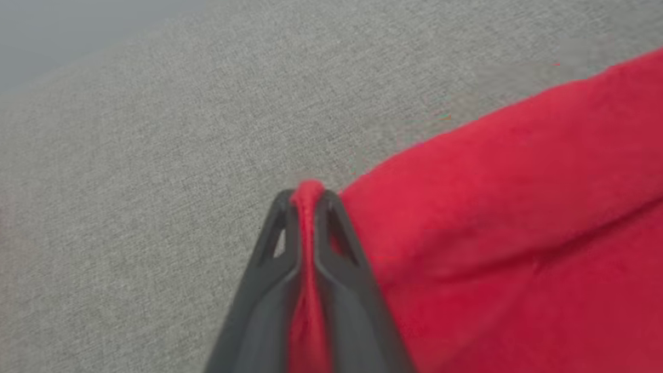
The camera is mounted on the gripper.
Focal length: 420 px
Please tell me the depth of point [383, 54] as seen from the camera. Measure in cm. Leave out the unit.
22.1
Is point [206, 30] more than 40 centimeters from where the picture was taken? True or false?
False
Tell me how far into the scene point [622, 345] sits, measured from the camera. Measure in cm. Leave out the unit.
12.0
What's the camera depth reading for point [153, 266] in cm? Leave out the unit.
17.8
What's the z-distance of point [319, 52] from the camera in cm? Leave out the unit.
23.5
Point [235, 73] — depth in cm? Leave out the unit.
24.0
